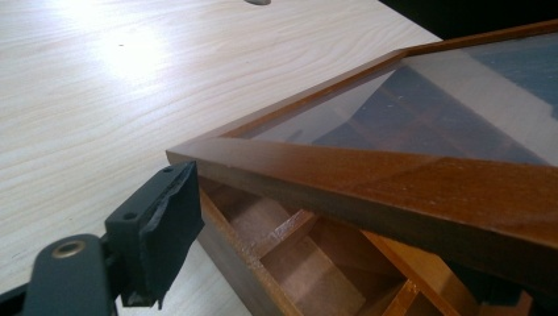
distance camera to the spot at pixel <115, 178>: 203 millimeters
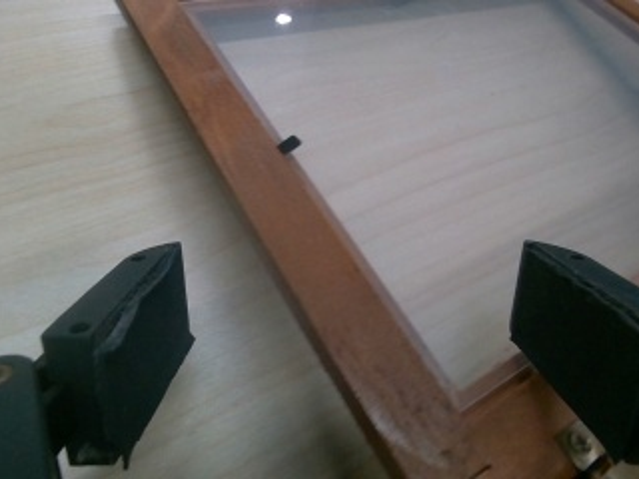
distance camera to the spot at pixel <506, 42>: 233 millimeters
